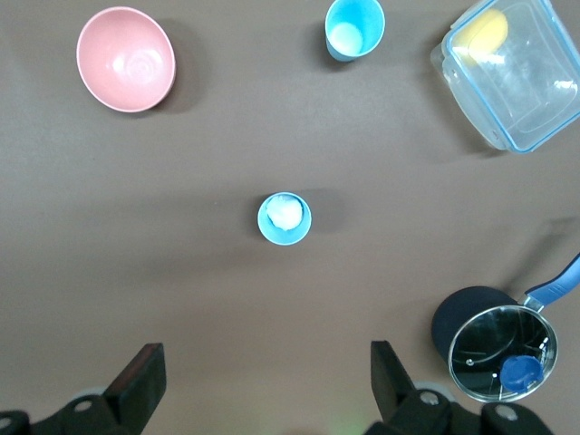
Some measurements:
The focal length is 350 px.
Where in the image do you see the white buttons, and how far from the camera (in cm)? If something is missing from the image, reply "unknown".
unknown

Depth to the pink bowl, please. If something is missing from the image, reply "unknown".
The z-distance from the camera to the pink bowl is 52.1 centimeters.

